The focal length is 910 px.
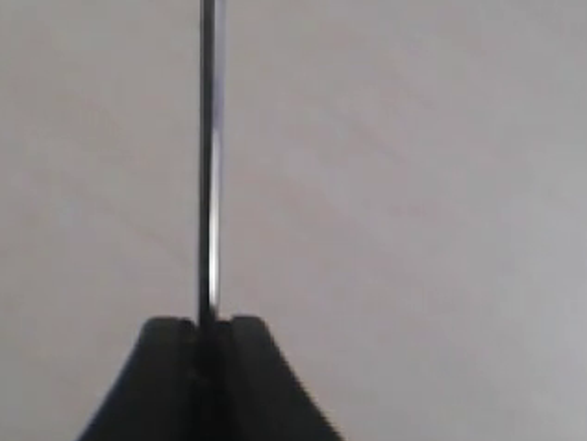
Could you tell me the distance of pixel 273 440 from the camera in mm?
88

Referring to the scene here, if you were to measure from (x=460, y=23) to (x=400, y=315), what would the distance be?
8.8cm

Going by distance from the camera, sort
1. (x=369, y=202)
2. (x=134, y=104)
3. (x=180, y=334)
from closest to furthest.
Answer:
(x=180, y=334)
(x=134, y=104)
(x=369, y=202)

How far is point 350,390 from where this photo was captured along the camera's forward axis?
0.941 feet

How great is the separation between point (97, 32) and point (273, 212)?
0.232ft

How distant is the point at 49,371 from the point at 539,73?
0.534 ft

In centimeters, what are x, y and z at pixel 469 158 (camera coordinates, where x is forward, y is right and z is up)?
(26.1, 4.9, 1.8)

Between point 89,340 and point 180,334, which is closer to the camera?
point 180,334

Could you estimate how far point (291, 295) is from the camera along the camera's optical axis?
270 millimetres

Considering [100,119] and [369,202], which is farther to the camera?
[369,202]

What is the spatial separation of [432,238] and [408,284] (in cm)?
1.6

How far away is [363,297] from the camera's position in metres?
0.274

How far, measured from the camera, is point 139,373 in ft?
0.328

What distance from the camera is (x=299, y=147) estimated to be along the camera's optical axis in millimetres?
252

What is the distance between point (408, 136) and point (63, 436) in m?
0.136

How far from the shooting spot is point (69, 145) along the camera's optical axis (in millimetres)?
241

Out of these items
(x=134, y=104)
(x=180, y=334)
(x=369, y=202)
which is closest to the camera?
(x=180, y=334)

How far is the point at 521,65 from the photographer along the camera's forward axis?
0.828 ft

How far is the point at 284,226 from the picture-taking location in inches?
10.28

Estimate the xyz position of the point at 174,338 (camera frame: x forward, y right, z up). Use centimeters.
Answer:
(10.9, -1.4, -1.4)

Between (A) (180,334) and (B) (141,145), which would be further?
(B) (141,145)

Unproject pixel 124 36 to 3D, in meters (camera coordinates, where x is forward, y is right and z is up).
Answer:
(0.232, -0.044, 0.048)
